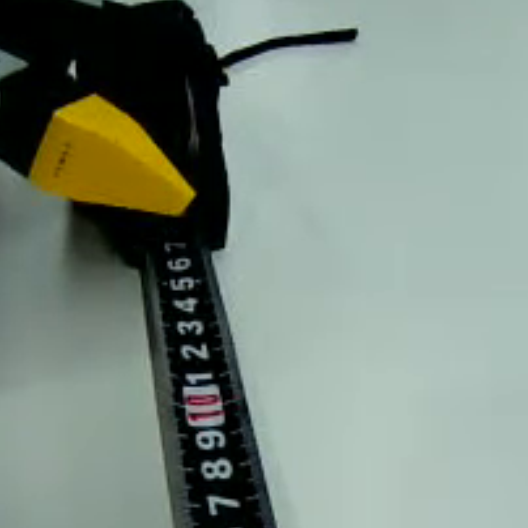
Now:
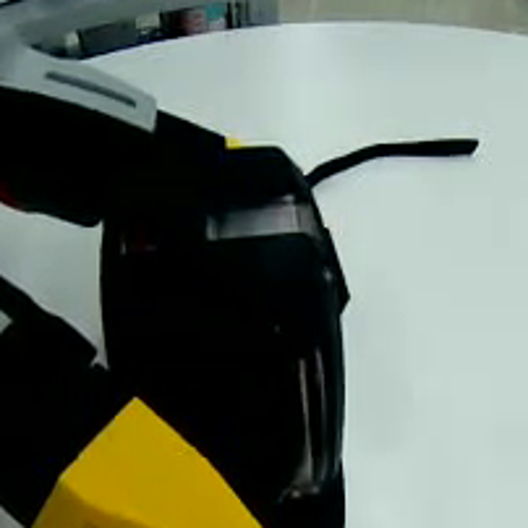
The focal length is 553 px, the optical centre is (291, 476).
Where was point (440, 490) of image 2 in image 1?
[310, 207]
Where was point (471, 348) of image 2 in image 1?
[338, 139]
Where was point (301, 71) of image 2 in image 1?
[224, 2]
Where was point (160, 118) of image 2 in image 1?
[105, 2]
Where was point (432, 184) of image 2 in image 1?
[319, 58]
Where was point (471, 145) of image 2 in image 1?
[352, 32]
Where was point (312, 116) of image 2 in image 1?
[230, 29]
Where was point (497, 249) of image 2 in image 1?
[366, 89]
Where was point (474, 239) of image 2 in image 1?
[347, 85]
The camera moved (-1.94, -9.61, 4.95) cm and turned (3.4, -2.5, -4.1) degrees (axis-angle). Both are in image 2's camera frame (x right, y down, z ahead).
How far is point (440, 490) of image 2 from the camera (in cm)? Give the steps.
In image 1: (310, 207)
Lens distortion: too large to triangulate
Depth ≈ 15.4 cm
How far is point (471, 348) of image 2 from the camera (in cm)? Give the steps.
In image 1: (338, 139)
Lens distortion: too large to triangulate
Depth ≈ 17.7 cm
